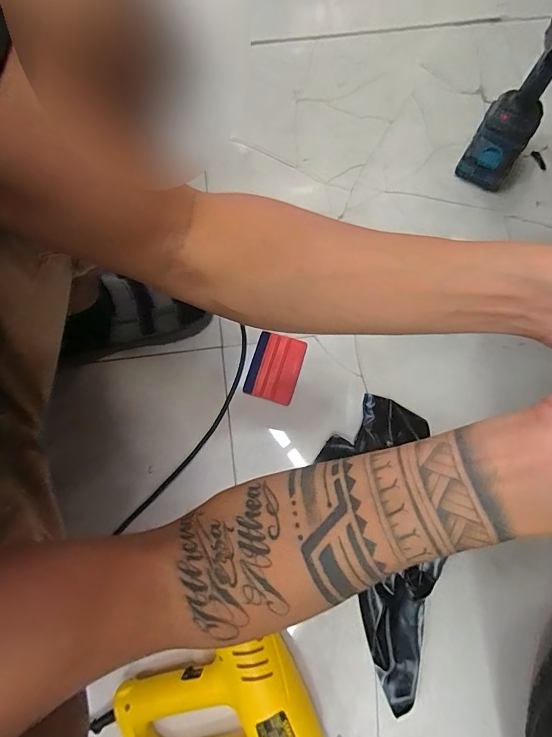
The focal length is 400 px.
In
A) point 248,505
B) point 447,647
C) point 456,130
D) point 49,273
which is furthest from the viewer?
point 456,130

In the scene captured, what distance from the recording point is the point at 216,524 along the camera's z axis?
0.773 ft

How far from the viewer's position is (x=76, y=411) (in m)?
0.578

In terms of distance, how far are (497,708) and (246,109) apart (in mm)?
992

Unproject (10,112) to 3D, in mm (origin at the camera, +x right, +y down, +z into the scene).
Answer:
(-120, -115, 181)

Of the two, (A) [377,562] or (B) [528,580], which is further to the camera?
(B) [528,580]

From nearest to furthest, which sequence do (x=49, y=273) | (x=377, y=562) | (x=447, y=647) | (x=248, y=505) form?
(x=377, y=562), (x=248, y=505), (x=49, y=273), (x=447, y=647)

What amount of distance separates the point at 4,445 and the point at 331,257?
1.129 feet

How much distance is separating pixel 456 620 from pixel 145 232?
0.589m

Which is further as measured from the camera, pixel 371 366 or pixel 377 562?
pixel 371 366

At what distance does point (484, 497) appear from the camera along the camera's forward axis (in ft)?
0.597

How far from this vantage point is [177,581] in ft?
0.724

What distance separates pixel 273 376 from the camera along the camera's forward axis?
0.589 metres

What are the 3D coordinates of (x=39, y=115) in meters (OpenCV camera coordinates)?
(-0.108, -0.115, 0.182)

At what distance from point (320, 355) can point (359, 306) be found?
1.185 ft

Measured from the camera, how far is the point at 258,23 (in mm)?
793

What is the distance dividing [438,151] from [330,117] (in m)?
0.202

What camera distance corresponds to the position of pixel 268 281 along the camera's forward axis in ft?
0.812

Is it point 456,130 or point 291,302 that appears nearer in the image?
point 291,302

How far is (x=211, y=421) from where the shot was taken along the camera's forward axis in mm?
580

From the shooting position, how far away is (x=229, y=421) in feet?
1.898

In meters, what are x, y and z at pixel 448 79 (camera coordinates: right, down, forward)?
(0.324, -0.542, 0.753)

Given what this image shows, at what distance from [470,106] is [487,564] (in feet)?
2.541
